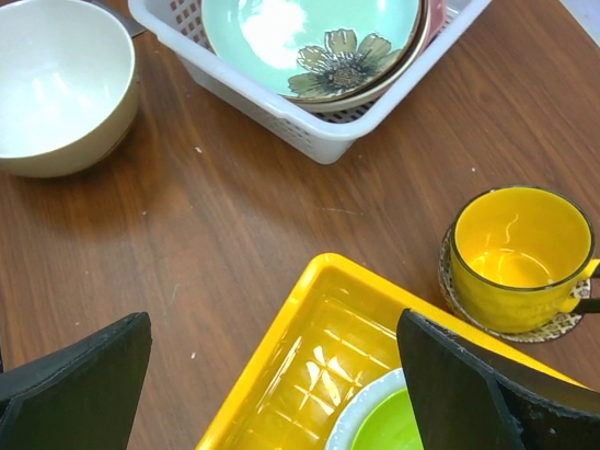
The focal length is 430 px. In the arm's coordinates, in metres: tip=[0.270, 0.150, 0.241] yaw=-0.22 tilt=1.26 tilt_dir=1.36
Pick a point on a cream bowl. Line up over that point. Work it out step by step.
Cream bowl: pixel (33, 88)
Going straight down, the gripper lands at: (278, 392)
Offset right in the picture ≈ -0.250 m
Offset up in the picture ≈ 0.293 m
Picture right, in the arm's axes = (cos(yaw), sin(yaw)) = (cos(-0.22), sin(-0.22)) = (0.976, -0.218)
Picture up, in the arm's axes = (-sin(yaw), cos(yaw)) = (0.218, 0.976)
Move = offset right · picture right + offset up · picture up = -0.250 · (0.976, -0.218) + 0.293 · (0.218, 0.976) = (-0.180, 0.340) m
Target = tip + move = (0.270, 0.150) + (-0.180, 0.340) = (0.090, 0.490) m
Distance to move = √((-0.180)² + 0.340²) = 0.385 m
Lined up already (within 0.02 m)? 0.385 ≥ 0.02, so no
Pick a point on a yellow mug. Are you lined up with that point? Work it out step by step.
Yellow mug: pixel (522, 240)
Going straight down, the gripper lands at: (278, 392)
Offset right in the picture ≈ 0.190 m
Offset up in the picture ≈ 0.107 m
Picture right, in the arm's axes = (cos(yaw), sin(yaw)) = (cos(-0.22), sin(-0.22)) = (0.976, -0.218)
Picture up, in the arm's axes = (-sin(yaw), cos(yaw)) = (0.218, 0.976)
Move = offset right · picture right + offset up · picture up = 0.190 · (0.976, -0.218) + 0.107 · (0.218, 0.976) = (0.209, 0.063) m
Target = tip + move = (0.270, 0.150) + (0.209, 0.063) = (0.479, 0.213) m
Distance to move = √(0.209² + 0.063²) = 0.218 m
Lined up (within 0.02 m)? 0.218 ≥ 0.02, so no
